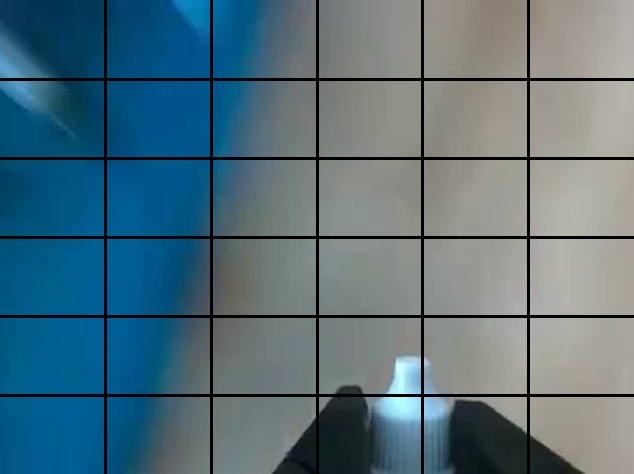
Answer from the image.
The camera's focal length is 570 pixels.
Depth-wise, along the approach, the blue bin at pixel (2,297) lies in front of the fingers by 0.076m.
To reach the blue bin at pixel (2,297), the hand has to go left.
